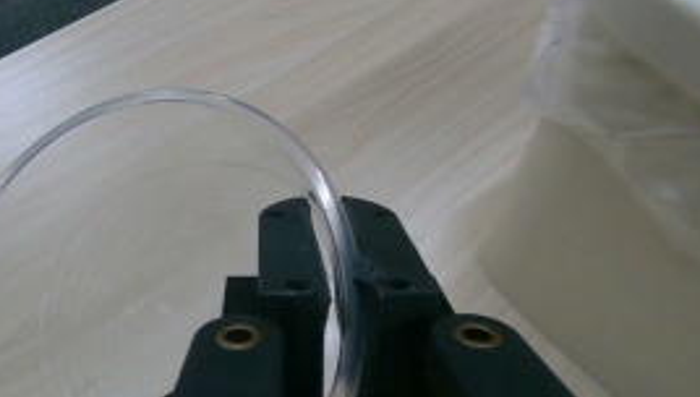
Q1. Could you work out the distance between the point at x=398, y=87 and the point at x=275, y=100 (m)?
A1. Just about 0.07 metres.

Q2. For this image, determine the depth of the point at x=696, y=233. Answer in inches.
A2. That's 6 inches.

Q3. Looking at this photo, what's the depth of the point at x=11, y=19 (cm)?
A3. About 126 centimetres from the camera.

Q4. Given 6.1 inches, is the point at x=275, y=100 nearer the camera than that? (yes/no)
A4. No.

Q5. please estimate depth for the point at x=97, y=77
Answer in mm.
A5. The camera is 310 millimetres from the point at x=97, y=77.

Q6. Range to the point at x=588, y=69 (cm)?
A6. Somewhere near 16 centimetres.

